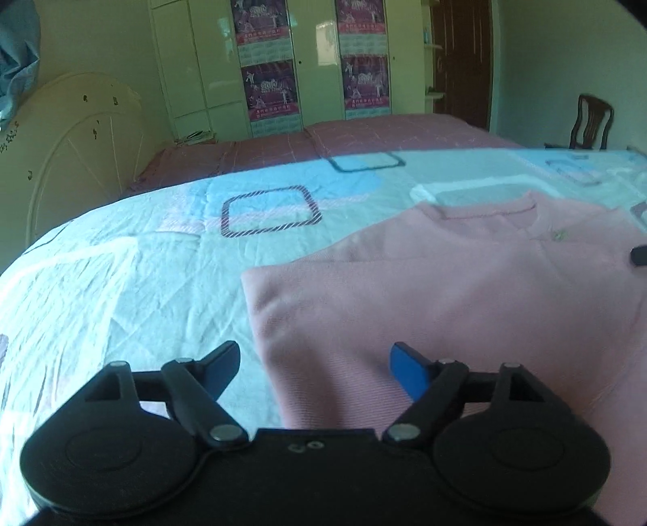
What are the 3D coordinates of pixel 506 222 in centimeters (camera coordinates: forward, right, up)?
(27.3, 20.3, 5.6)

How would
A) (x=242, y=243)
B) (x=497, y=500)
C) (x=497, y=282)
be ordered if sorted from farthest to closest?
(x=242, y=243) > (x=497, y=282) > (x=497, y=500)

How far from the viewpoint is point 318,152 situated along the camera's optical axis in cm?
131.7

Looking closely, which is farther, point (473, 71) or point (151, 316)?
point (473, 71)

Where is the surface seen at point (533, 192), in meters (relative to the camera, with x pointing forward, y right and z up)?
(0.316, 0.289, 0.109)

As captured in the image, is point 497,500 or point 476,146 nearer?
point 497,500

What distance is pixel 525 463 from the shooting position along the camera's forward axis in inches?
1.63

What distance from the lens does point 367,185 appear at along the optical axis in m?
0.359

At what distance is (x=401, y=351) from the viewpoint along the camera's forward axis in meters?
0.128

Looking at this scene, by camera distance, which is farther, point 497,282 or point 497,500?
point 497,282

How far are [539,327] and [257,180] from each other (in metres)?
0.377

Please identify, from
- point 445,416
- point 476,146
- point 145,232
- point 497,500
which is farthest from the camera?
point 476,146

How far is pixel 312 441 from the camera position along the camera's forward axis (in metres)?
0.058

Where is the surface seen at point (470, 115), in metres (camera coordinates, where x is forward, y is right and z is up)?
(2.734, 1.728, 1.797)

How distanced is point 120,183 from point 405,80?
2.223m

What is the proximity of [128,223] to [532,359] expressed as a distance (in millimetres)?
445

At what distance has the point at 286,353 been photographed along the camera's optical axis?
172 mm

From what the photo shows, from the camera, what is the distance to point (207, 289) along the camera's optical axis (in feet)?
0.760

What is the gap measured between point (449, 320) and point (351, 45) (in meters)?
2.406

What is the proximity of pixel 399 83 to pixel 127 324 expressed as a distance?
258.4cm

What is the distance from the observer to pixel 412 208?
291 millimetres

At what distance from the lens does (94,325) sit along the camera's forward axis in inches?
7.95

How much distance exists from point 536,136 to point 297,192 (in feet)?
10.695
